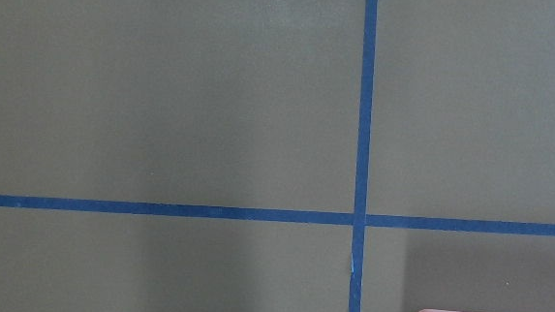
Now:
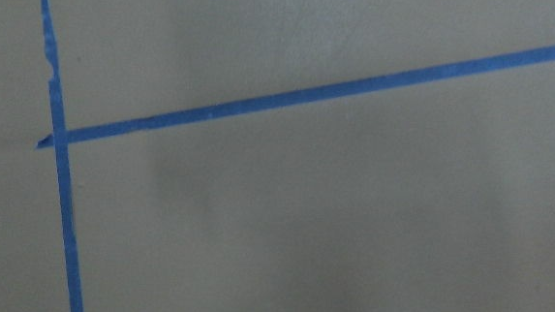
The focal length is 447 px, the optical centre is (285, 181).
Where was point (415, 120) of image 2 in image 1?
[181, 246]
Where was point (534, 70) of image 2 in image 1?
[280, 228]
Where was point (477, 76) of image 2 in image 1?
[236, 222]
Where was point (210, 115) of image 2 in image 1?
[19, 205]
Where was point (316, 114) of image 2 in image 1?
[105, 224]
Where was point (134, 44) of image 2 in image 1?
out of view
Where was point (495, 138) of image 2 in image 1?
[238, 274]
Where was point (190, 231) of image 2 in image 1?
out of view
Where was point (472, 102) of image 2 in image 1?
[228, 242]
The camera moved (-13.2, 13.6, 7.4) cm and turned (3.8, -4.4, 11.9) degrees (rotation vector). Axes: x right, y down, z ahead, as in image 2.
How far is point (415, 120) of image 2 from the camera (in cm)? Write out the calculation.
Match in image 1: (181, 246)
Lens distortion: small
Without the rotation = (181, 246) rotated by (-3.8, 4.4, -11.9) degrees = (234, 292)
Disparity in x = 234 - 415 = -181 px
Pixels from centre = 234 - 285 = -51 px
Depth = (focal length × move right - pixels from centre × move ahead) / disparity = (447 × (-13.2) - (-51) × 7.4) / (-181) = (-5900.4 - (-377.4)) / (-181) = -5523 / (-181) = 30.5 cm
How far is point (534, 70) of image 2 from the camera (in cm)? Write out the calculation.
Match in image 1: (280, 228)
Lens distortion: small
Without the rotation = (280, 228) rotated by (-3.8, 4.4, -11.9) degrees = (327, 255)
Disparity in x = 327 - 534 = -207 px
Pixels from centre = 327 - 285 = 42 px
Depth = (focal length × move right - pixels from centre × move ahead) / disparity = (447 × (-13.2) - 42 × 7.4) / (-207) = (-5900.4 - 310.8) / (-207) = -6211.2 / (-207) = 30.0 cm
